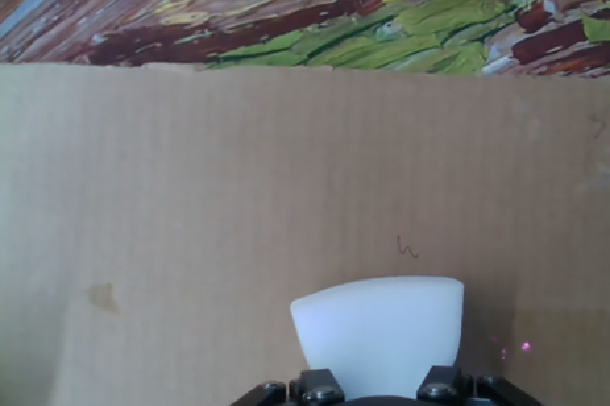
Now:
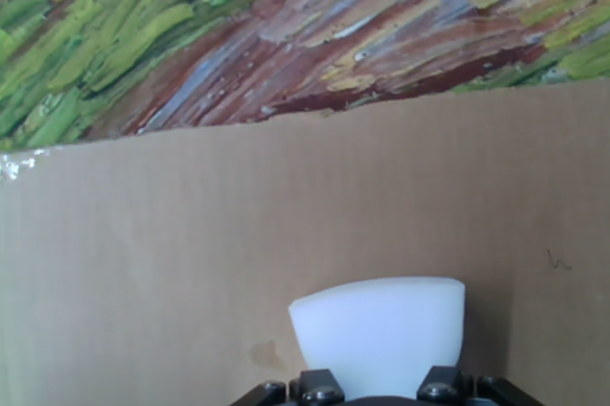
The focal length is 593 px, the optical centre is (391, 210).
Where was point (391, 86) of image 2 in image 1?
[225, 25]
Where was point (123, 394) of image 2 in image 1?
out of view
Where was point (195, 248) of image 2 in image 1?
[11, 169]
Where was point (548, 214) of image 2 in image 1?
[367, 167]
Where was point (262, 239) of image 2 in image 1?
[78, 166]
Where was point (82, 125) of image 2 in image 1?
out of view
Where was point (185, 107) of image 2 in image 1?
[17, 29]
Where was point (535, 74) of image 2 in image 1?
[371, 27]
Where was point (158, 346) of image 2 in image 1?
out of view
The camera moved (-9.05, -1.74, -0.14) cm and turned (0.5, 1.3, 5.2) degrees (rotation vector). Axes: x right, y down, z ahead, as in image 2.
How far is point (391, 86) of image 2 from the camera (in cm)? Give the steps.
In image 1: (225, 25)
Lens distortion: small
Without the rotation = (225, 25) rotated by (-0.5, -1.3, -5.2) degrees = (195, 46)
Parallax in x = 195 − 391 = -196 px
Pixels from centre = 195 − 391 = -196 px
Depth = (focal length × move right − pixels from centre × move ahead) ÷ parallax = (593 × (-9.05) − (-196) × (-0.14)) ÷ (-196) = (-5366.65 − 27.44) ÷ (-196) = -5394.09 ÷ (-196) = 27.5 cm
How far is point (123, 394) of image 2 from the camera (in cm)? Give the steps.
In image 1: out of view, so can't triangulate
Depth by eye ≈ 26.4 cm
